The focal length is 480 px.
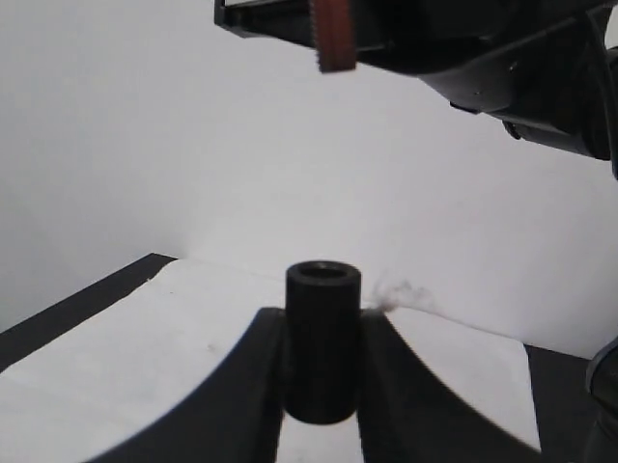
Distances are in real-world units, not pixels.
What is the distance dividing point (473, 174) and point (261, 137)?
0.297m

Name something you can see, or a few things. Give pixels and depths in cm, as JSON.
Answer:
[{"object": "sleeve", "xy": [324, 288], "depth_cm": 10.2}, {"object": "bolt", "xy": [334, 37], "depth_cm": 9.8}]

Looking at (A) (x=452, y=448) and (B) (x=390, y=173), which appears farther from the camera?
(B) (x=390, y=173)

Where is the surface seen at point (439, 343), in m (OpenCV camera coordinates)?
(0.181, 0.185, 0.665)

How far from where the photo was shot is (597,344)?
65.2 centimetres

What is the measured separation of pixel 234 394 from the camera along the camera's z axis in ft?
0.256

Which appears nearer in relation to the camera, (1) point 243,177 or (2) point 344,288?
(2) point 344,288

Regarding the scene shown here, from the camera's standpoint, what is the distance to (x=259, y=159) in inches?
27.74

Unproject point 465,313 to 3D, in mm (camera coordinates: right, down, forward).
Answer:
(226, 148, 693)

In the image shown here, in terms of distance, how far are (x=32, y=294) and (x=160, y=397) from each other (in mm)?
576

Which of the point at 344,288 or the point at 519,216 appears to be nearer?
the point at 344,288

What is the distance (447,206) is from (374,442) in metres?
0.584

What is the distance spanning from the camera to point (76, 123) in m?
0.787

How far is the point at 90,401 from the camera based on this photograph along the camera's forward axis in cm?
51.7

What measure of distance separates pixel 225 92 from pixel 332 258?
291mm

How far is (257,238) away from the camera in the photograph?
2.488ft

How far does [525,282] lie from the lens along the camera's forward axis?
0.652 meters

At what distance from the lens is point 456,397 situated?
7.9cm
